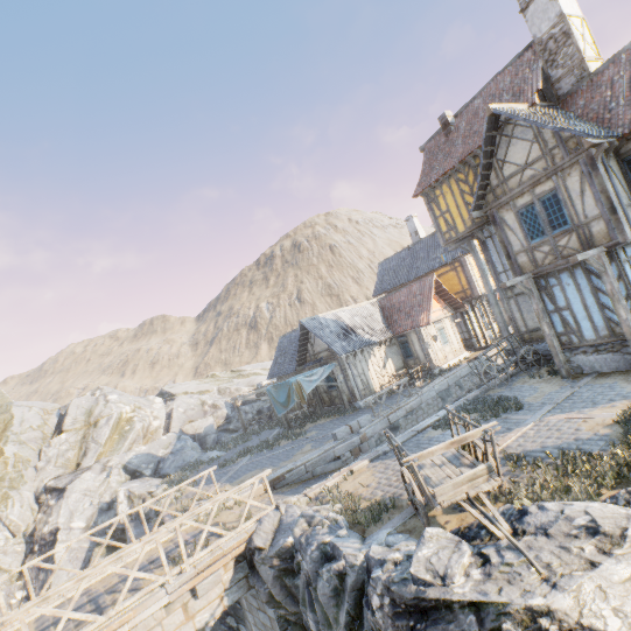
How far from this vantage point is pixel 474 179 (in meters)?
16.6

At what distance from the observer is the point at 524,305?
54.6 ft

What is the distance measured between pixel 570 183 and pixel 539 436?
26.6 ft

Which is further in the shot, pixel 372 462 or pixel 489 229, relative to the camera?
pixel 489 229

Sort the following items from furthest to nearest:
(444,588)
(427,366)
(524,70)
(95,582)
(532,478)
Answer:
(427,366) → (524,70) → (95,582) → (532,478) → (444,588)

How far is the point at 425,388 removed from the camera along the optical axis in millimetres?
19996

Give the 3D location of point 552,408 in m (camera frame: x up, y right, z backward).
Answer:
(-2.84, 7.18, -10.84)

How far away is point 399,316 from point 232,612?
18886mm

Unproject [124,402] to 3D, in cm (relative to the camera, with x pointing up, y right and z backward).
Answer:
(-693, -1490, -3012)

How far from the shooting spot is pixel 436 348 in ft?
81.1

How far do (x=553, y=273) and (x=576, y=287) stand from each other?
921mm

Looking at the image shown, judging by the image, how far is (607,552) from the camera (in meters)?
4.56

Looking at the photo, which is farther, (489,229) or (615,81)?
(489,229)

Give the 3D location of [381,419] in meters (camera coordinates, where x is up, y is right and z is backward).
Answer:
(-4.96, 3.21, -17.50)

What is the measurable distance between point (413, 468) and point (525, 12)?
17.8 m

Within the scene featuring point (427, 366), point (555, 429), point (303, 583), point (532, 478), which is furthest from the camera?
point (427, 366)

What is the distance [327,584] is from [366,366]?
16974mm

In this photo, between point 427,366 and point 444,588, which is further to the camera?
point 427,366

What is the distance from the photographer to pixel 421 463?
823cm

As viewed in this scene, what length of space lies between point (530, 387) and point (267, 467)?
11564 mm

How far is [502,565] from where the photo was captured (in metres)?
5.08

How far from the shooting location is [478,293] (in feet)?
86.2

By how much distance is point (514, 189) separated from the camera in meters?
13.4
